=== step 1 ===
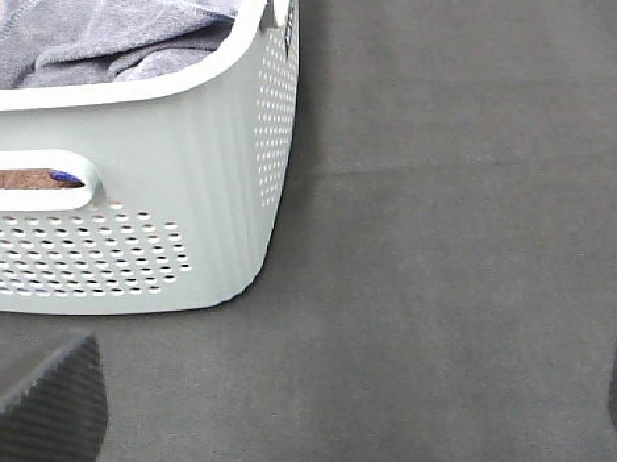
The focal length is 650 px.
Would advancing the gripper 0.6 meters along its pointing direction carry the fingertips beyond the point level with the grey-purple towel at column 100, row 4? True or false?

True

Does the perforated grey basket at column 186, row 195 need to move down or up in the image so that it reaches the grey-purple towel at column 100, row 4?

Up

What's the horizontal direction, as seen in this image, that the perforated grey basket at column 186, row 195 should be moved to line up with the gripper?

Right

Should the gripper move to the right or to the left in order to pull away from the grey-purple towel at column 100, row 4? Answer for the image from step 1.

Right

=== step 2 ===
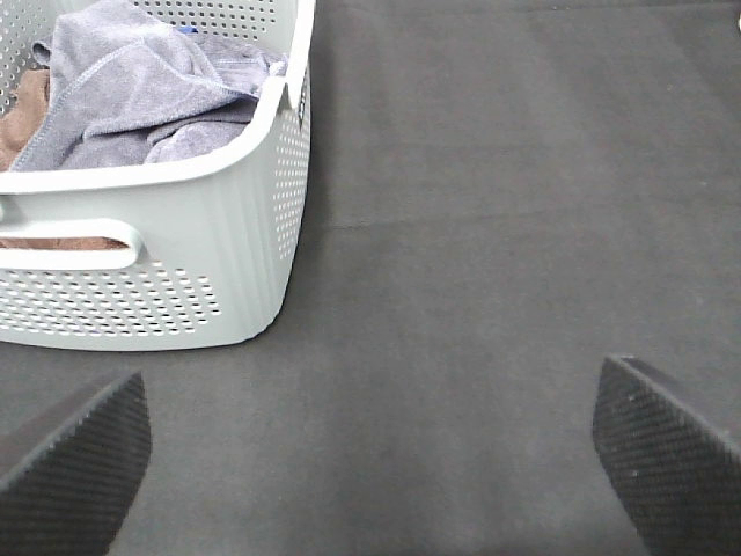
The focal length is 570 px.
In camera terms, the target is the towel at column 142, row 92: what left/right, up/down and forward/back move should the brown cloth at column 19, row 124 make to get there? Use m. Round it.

0.10 meters right, 0.02 meters up, 0.00 meters back

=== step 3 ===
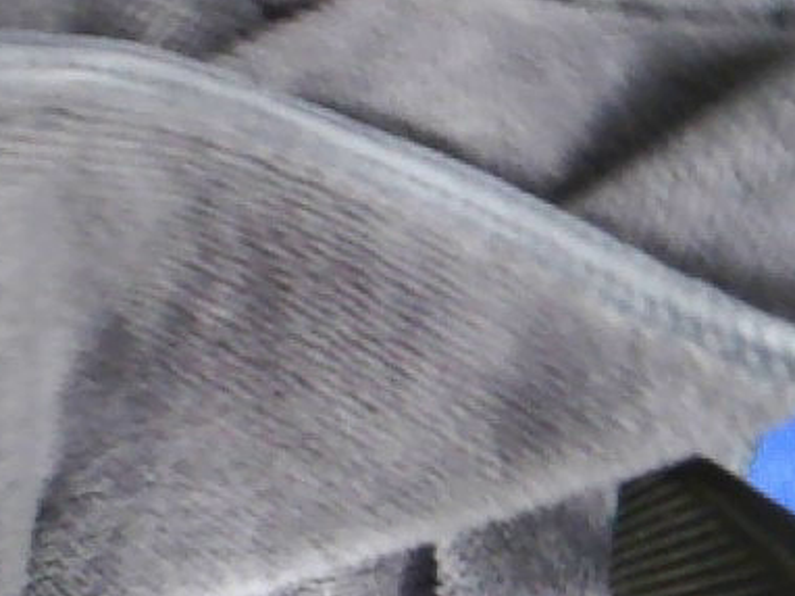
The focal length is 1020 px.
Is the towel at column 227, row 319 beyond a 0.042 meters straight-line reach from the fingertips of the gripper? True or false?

False

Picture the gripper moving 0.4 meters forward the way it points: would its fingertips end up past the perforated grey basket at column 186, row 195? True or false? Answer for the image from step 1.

True

